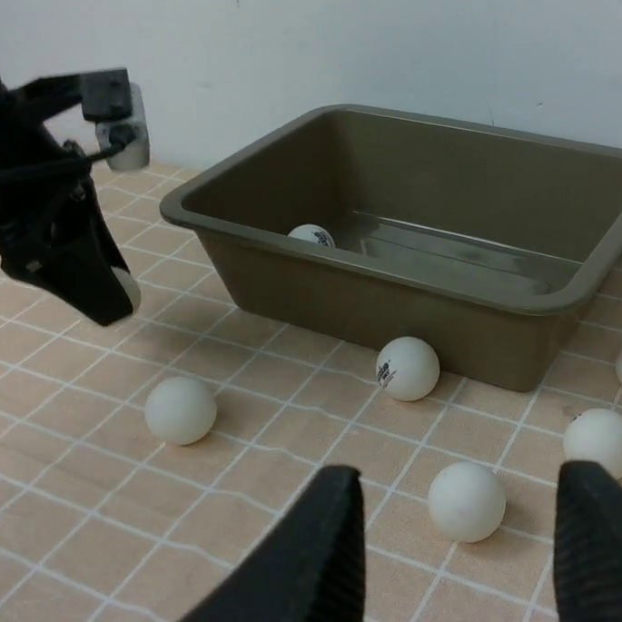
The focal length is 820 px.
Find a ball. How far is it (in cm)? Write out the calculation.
Position in the image: (468, 496)
Opposite edges: (429, 490), (503, 515)
Size in the image = sqrt((503 - 429)^2 + (515 - 490)^2) = 78 px
Actual size ≈ 4.0 cm
Depth = focal length * actual size / size in the image = 820 * 4.0 / 78 = 42.1 cm
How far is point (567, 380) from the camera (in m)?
0.541
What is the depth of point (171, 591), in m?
0.414
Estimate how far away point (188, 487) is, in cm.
47.1
